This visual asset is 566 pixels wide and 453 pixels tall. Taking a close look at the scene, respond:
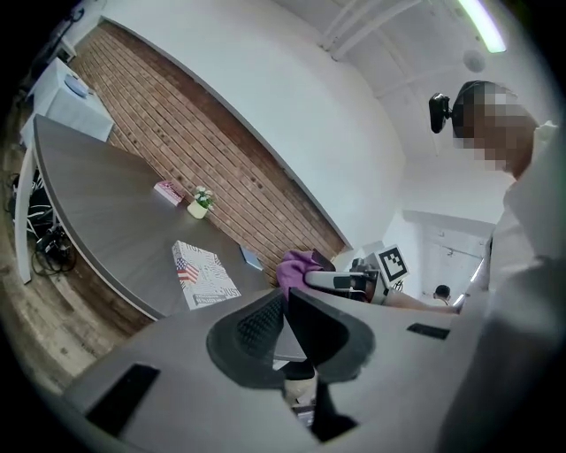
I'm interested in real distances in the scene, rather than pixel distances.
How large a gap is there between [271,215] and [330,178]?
0.563 meters

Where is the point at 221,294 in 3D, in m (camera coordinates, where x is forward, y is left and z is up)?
(0.316, 0.173, -0.189)

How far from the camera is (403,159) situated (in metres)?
1.463

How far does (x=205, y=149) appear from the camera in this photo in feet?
2.570

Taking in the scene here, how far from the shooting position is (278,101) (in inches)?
30.26

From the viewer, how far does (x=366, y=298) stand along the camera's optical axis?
18.5 cm

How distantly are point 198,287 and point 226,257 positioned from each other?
37.4 centimetres

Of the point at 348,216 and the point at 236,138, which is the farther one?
the point at 348,216

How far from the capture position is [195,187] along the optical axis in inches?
31.79

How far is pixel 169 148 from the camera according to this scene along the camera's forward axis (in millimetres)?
681

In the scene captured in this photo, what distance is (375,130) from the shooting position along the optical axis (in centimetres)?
116.1

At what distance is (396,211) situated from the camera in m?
1.169

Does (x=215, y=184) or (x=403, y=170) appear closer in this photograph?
(x=215, y=184)

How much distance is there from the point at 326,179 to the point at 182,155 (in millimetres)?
1088

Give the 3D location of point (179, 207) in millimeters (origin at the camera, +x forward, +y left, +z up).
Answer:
(619, 586, 91)

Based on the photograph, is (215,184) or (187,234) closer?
(187,234)

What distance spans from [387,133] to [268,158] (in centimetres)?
159.7
